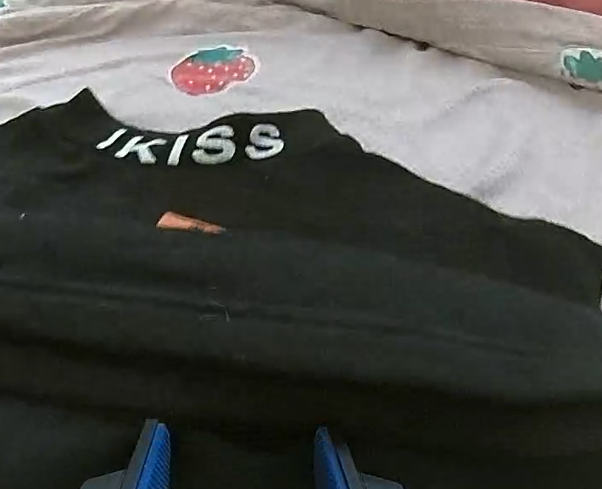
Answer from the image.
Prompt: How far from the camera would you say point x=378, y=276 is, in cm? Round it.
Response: 15 centimetres

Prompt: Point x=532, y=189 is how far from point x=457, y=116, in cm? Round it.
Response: 7 centimetres

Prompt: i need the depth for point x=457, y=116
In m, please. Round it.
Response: 0.29 metres

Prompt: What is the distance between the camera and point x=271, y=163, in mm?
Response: 237 millimetres

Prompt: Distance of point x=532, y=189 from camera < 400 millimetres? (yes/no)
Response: Yes

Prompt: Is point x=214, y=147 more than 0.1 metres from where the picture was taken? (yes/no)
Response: Yes

